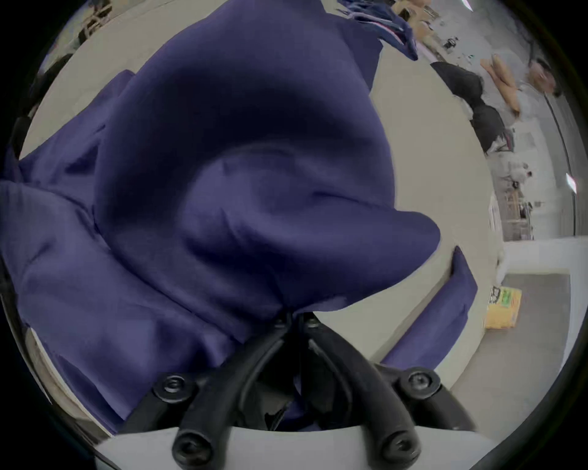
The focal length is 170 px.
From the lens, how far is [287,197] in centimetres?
9.5

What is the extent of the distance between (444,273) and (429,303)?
41 mm

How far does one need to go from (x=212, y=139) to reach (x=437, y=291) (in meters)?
0.241

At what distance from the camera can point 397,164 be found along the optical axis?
12.7 cm

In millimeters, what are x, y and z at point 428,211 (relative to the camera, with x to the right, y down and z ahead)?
(132, -24, 138)

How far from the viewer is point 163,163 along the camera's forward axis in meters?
0.078

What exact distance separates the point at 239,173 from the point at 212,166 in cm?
1.8

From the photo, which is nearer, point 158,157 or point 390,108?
point 158,157

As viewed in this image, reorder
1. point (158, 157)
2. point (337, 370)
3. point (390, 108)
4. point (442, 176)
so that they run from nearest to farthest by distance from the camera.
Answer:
point (337, 370) → point (158, 157) → point (390, 108) → point (442, 176)

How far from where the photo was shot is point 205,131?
81 mm

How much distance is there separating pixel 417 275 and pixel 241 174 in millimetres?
162

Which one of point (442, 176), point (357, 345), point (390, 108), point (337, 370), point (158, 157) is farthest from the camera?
point (442, 176)

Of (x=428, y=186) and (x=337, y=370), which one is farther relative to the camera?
(x=428, y=186)

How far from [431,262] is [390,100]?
0.175m

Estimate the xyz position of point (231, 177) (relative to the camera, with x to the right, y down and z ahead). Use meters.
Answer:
(-0.035, -0.033, 0.090)

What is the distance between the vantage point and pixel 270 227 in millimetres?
90

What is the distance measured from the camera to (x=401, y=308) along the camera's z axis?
12.3cm

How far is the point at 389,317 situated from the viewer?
119mm

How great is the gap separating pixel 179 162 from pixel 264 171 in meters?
0.052

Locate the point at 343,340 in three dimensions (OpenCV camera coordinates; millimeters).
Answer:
(23, 48, 69)

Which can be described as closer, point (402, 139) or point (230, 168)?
point (230, 168)

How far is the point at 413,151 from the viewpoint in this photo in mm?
137

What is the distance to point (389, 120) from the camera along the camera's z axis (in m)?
0.129
